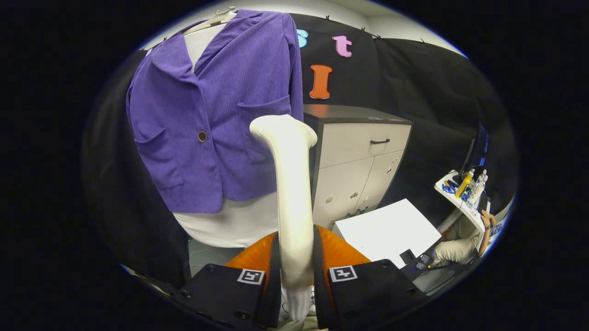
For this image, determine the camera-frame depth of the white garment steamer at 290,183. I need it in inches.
5.1 in

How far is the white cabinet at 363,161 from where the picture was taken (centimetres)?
51.3 cm

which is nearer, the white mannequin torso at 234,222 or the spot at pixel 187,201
the spot at pixel 187,201

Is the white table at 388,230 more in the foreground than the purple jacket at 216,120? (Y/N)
N

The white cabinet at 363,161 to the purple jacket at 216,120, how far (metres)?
0.483 m

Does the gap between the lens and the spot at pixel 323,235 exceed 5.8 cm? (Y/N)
Y

